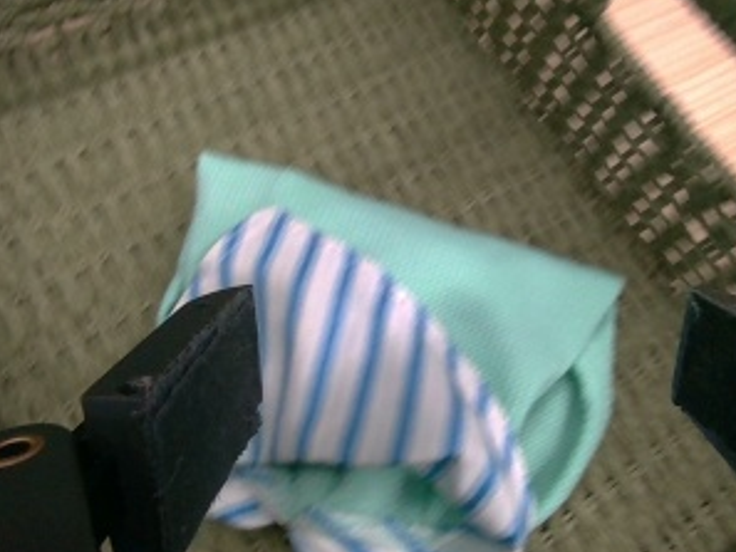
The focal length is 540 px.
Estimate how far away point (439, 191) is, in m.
0.24
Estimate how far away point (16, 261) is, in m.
0.21
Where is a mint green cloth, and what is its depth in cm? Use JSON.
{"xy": [521, 303], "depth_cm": 19.1}
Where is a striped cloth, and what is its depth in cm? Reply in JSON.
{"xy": [387, 426], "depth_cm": 16.0}
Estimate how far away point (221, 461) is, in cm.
8.4
